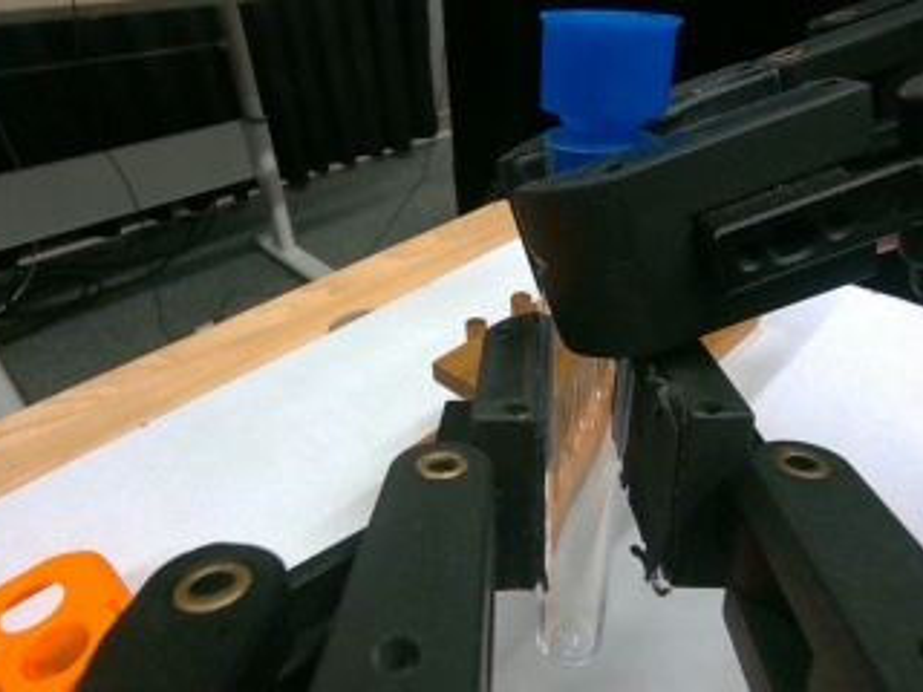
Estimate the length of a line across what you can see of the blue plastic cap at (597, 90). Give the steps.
Physical size ~ 1.5 cm
Opposite edges: (540, 90), (670, 90)
Apparent size = 670 - 540 = 130 px
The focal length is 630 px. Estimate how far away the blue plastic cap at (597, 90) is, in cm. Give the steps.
Distance = focal length * physical size / apparent size = 630 * 1.5 / 130 = 7.3 cm
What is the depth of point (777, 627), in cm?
6.7
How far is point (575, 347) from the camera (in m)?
0.08
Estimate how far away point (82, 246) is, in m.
1.86
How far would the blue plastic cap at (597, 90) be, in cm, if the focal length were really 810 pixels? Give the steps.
Distance = focal length * physical size / apparent size = 810 * 1.5 / 130 = 9.3 cm
